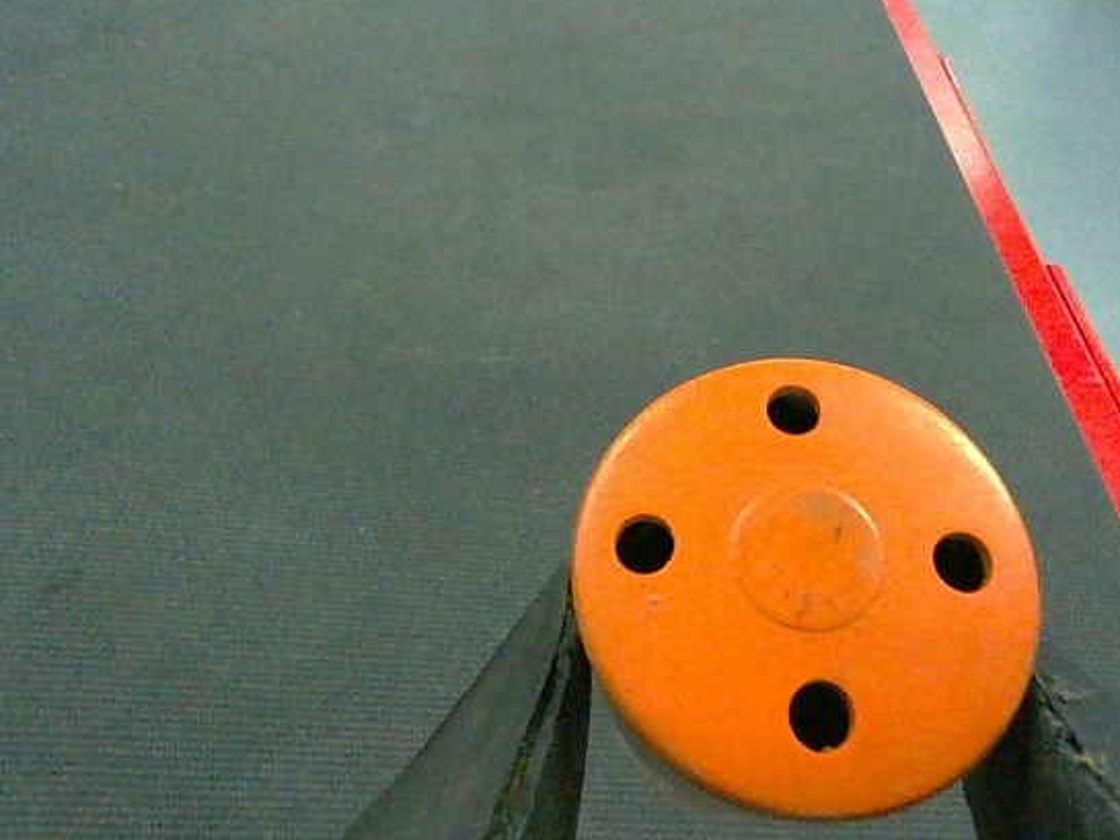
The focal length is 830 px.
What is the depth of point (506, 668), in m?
0.073
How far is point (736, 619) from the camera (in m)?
0.070
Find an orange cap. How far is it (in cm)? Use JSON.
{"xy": [806, 567], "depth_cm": 7.1}
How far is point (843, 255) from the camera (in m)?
0.447
